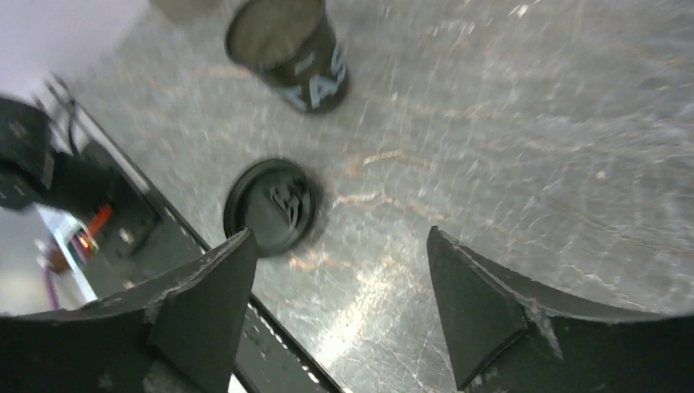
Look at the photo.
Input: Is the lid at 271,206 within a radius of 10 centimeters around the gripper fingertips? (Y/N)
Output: N
